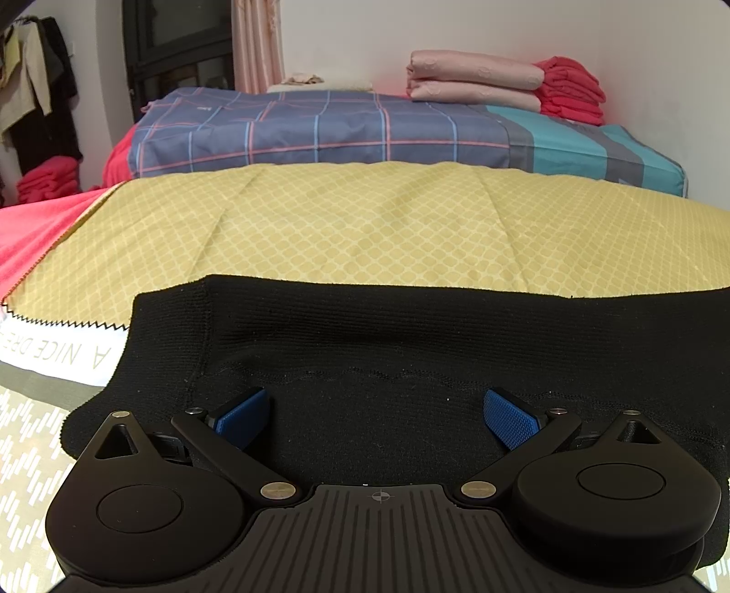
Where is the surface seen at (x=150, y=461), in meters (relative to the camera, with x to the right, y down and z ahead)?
(-0.054, 0.036, 0.062)

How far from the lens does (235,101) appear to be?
900mm

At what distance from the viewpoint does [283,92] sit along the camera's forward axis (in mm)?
998

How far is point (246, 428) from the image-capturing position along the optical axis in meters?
0.110

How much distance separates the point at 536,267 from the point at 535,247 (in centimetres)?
2.5

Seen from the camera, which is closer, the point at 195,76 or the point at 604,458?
the point at 604,458

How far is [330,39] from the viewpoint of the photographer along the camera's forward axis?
1.045m

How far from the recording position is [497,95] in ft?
3.154

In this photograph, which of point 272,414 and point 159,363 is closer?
point 272,414

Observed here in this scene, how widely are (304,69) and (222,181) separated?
1.176m

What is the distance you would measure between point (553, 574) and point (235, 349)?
0.542 feet

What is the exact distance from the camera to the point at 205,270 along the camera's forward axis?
0.748 ft

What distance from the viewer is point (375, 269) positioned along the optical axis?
239 millimetres

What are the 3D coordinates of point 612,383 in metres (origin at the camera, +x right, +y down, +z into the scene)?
(0.123, 0.039, 0.146)

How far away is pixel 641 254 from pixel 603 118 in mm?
1416

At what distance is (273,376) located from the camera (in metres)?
0.157

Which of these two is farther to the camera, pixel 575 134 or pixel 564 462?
pixel 575 134

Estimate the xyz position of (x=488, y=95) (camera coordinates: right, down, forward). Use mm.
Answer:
(380, -736, 959)

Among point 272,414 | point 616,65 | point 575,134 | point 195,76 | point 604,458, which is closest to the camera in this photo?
point 604,458

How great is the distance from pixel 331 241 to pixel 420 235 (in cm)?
7.1

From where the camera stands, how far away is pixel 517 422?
0.106 m

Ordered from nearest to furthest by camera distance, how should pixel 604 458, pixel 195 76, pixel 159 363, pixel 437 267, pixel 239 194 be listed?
pixel 604 458
pixel 159 363
pixel 437 267
pixel 239 194
pixel 195 76

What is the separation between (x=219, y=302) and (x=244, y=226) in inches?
4.76
